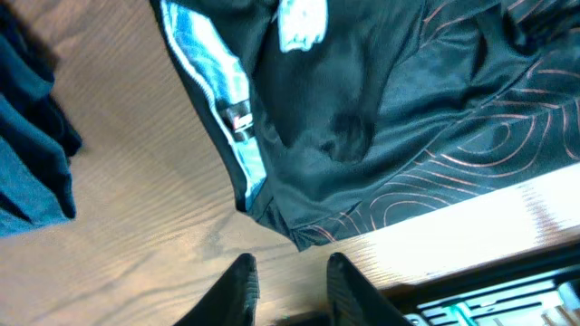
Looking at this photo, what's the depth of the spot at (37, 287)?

About 42.7 cm.

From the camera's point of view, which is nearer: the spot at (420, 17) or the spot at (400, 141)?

The spot at (420, 17).

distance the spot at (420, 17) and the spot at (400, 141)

About 8.8 cm.

